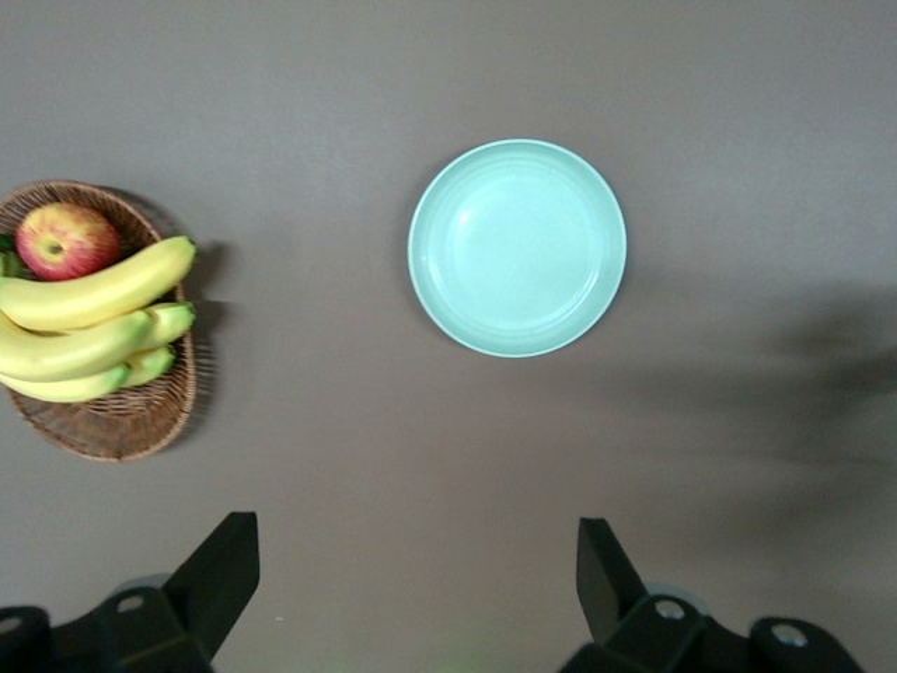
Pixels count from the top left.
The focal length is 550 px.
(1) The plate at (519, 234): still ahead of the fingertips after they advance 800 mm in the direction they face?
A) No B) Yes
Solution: A
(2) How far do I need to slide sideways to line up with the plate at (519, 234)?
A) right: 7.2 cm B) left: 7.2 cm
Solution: A
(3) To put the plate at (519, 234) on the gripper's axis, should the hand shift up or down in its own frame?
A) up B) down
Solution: A
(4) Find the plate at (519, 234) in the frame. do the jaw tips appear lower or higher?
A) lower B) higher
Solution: A
